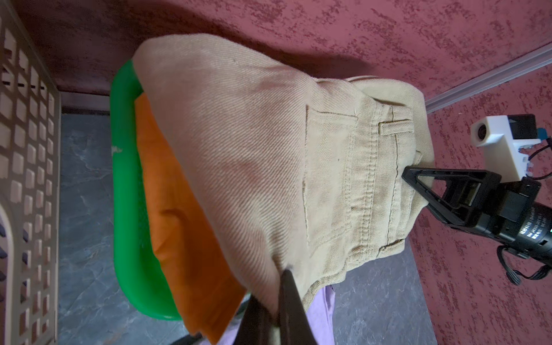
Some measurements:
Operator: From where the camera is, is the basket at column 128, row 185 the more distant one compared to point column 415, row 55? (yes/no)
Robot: No
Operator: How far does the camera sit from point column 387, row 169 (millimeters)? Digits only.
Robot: 253
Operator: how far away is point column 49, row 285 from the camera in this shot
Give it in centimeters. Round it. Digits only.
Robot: 19
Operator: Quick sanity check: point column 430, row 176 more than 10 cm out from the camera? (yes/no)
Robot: Yes
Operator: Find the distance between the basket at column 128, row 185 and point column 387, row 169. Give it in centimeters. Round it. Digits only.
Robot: 29
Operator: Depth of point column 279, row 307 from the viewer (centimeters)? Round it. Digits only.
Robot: 7
